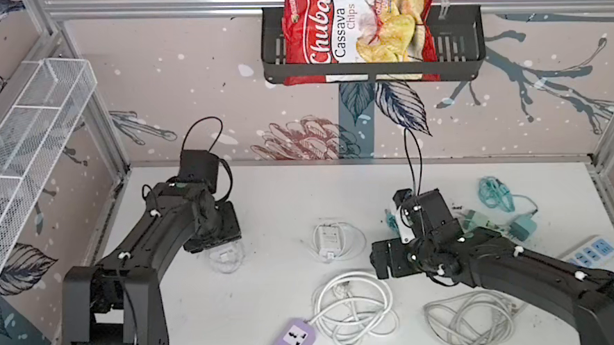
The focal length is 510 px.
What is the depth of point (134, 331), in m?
0.521
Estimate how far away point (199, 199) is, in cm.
72.1
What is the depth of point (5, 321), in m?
0.860
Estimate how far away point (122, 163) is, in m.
1.264
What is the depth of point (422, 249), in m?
0.803
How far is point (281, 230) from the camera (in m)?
1.098
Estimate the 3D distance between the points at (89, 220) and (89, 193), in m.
0.081
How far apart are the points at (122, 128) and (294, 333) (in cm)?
67.6
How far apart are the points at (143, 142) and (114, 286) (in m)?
0.771
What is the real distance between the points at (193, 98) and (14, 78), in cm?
36.0
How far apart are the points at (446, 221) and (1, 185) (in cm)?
68.6
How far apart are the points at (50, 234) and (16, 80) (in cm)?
30.3
